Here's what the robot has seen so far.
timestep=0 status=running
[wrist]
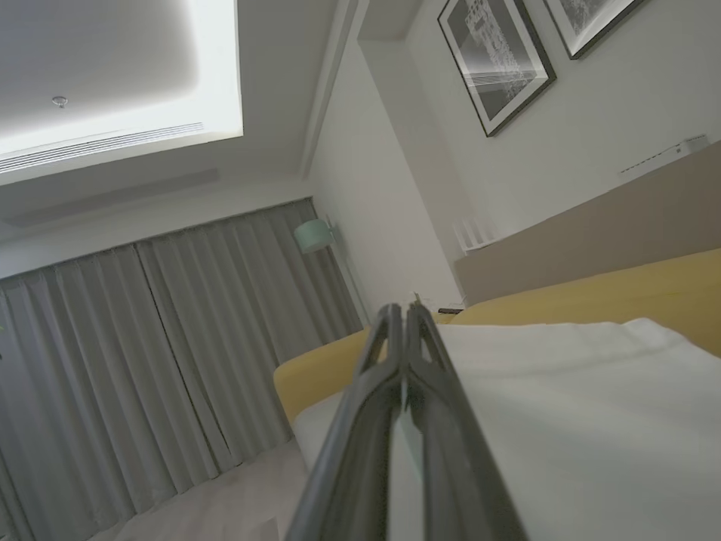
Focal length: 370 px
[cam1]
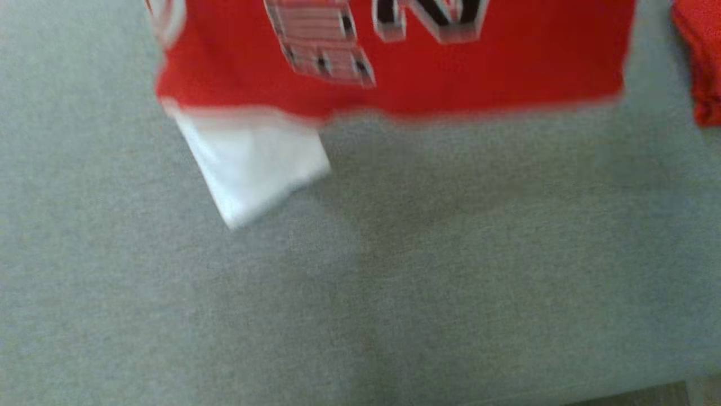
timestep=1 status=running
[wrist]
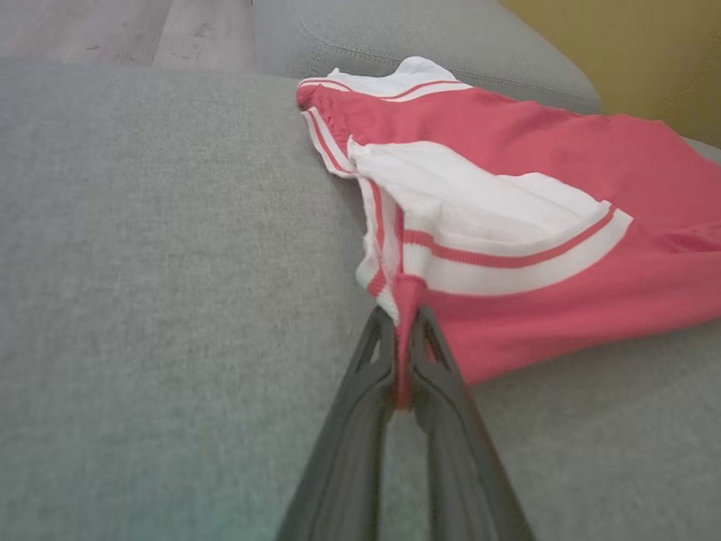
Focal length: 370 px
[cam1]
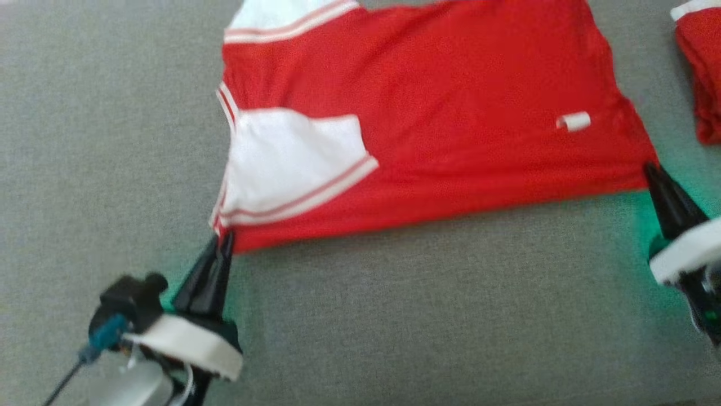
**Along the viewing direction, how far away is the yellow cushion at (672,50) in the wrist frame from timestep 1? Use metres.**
around 0.55 metres

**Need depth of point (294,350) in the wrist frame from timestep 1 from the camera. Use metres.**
around 0.13 metres

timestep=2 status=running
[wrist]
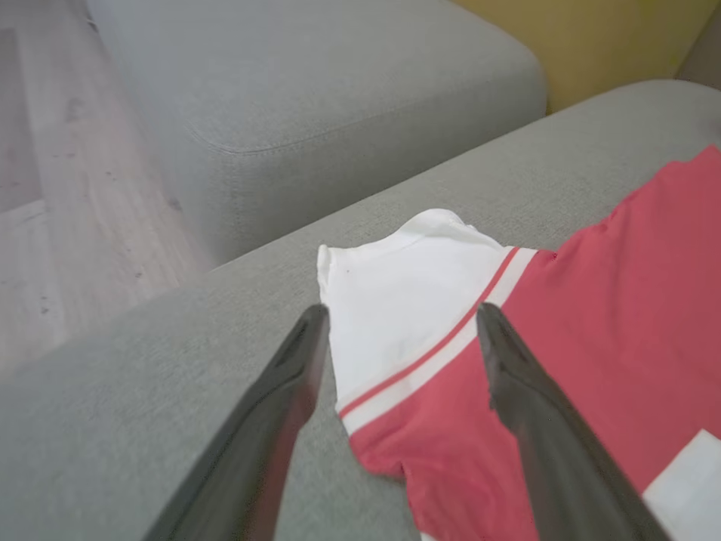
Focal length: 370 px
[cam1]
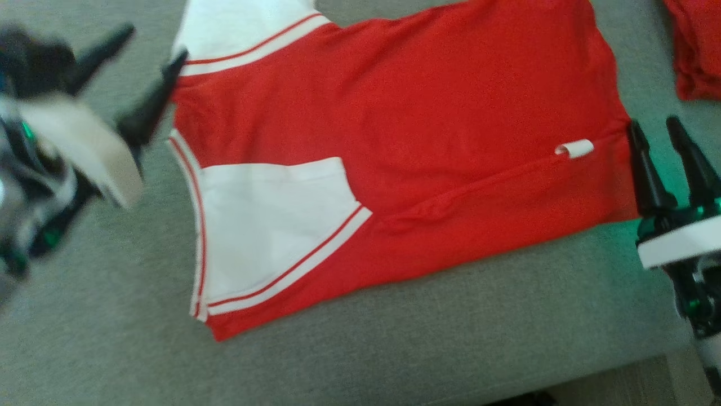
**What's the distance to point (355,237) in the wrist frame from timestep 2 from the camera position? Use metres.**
around 0.28 metres

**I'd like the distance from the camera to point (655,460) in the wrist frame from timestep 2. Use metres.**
around 0.15 metres

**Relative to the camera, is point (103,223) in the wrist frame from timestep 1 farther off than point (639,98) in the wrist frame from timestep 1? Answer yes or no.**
no

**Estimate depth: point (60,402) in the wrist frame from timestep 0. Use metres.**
around 2.91 metres

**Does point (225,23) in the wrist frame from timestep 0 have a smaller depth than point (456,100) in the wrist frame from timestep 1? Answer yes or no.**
no

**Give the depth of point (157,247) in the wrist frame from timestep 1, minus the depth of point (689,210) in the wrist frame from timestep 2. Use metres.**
-0.11 metres

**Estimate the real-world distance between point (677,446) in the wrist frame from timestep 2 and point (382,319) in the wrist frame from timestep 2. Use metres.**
around 0.16 metres

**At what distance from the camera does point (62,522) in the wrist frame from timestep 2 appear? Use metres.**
around 0.16 metres

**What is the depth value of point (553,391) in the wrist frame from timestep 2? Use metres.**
around 0.07 metres

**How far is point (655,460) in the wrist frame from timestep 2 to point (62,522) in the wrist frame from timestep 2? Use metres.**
around 0.27 metres

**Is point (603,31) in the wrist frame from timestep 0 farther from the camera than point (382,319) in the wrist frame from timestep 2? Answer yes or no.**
yes

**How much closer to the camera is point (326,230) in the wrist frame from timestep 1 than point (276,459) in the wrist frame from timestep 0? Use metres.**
2.62 metres

